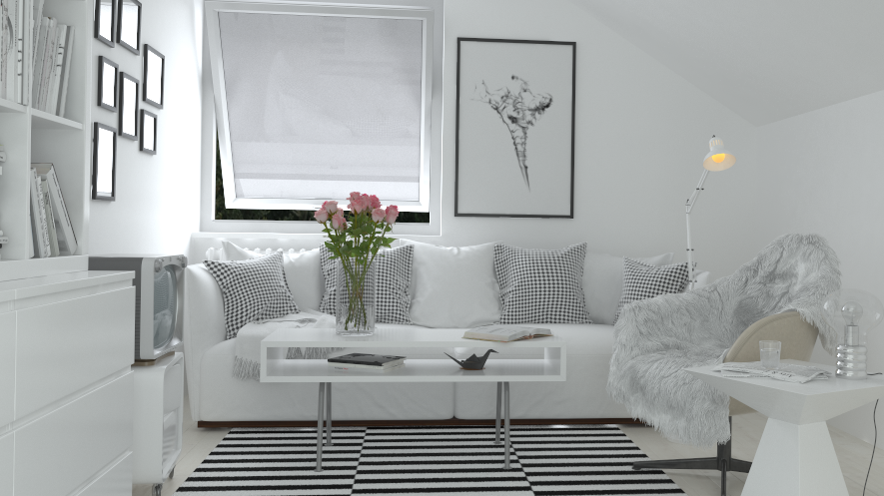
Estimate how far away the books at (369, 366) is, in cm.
369.6
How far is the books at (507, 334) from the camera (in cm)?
370.6
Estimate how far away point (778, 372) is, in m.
2.795
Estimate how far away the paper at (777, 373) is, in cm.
280.6
